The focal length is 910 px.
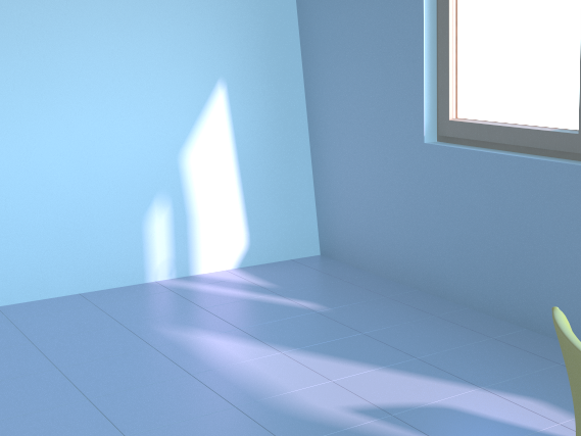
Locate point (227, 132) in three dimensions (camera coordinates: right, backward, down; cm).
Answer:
(-33, -475, -45)

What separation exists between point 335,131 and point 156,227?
1.06 meters

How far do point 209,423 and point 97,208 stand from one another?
5.78 ft

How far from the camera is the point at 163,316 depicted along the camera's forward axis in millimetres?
4067

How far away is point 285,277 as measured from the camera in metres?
4.64

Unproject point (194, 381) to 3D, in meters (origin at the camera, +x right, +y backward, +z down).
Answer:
(-0.35, -3.31, 0.59)

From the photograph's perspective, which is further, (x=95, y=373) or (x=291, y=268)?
(x=291, y=268)

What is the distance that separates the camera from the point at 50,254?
171 inches

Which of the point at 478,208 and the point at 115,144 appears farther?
the point at 115,144

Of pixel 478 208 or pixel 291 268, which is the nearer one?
pixel 478 208

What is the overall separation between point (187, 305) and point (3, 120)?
120 centimetres

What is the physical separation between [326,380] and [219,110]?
75.2 inches

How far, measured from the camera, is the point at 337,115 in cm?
474

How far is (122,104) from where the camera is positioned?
4.45m

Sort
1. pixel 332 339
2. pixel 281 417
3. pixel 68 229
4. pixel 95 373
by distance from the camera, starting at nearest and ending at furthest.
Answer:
pixel 281 417 < pixel 95 373 < pixel 332 339 < pixel 68 229

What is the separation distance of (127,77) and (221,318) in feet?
4.33

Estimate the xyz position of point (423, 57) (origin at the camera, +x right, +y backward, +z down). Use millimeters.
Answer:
(604, -4080, -729)

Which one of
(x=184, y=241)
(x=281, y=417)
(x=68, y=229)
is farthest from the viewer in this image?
(x=184, y=241)

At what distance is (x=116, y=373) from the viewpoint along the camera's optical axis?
3408 mm

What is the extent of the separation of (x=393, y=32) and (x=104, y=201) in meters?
1.62

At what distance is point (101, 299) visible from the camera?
14.2 ft

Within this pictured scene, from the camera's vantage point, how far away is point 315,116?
4928 millimetres

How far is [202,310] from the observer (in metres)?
4.12
